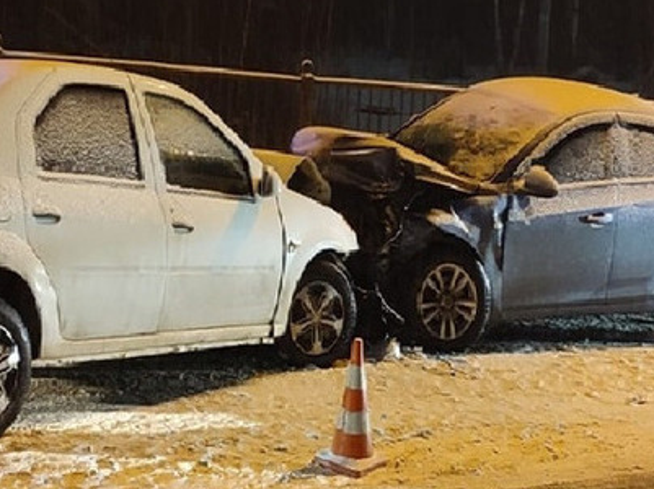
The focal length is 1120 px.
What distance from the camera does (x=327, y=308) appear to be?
20.4ft

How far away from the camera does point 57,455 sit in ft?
15.0

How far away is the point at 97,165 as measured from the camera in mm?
4962

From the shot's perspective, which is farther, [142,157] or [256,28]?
[256,28]

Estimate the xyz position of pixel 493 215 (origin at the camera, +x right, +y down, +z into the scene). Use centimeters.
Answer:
(101, -17, 694)

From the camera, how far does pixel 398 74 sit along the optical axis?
356 inches

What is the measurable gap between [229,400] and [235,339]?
31cm

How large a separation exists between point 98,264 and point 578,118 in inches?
144

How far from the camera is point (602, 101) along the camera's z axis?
7540mm

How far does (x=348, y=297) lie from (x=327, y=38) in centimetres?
315

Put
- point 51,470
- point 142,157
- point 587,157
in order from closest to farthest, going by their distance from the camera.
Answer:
1. point 51,470
2. point 142,157
3. point 587,157

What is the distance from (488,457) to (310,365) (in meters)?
1.37

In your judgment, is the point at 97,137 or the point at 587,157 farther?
the point at 587,157

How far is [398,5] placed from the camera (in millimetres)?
8761

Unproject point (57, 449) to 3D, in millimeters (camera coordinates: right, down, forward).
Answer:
(-1138, 867, 4647)

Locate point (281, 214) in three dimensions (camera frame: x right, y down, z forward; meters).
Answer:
(-0.24, -0.16, 5.90)

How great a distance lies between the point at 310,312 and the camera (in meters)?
6.15

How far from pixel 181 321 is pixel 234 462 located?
89cm

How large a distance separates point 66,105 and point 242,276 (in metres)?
1.30

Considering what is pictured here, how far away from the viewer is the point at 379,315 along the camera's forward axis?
22.2 ft

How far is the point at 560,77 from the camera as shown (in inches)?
349

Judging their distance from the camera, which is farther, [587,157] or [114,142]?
[587,157]

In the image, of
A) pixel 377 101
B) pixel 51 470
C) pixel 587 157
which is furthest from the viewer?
pixel 377 101
